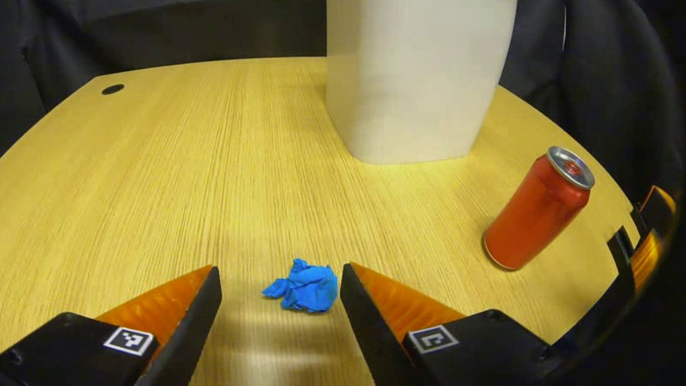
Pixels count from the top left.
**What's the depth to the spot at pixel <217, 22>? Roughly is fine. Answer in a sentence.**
The depth is 463 mm.

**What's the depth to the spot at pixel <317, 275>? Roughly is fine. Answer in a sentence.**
The depth is 169 mm.

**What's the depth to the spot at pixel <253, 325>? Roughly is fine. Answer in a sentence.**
The depth is 148 mm.

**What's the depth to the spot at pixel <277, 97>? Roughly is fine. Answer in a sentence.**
The depth is 389 mm.

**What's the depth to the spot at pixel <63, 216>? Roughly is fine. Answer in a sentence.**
The depth is 162 mm.

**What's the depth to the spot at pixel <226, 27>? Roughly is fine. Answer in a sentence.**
The depth is 475 mm.

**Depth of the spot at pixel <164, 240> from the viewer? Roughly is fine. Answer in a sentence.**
The spot at pixel <164, 240> sits about 180 mm away.

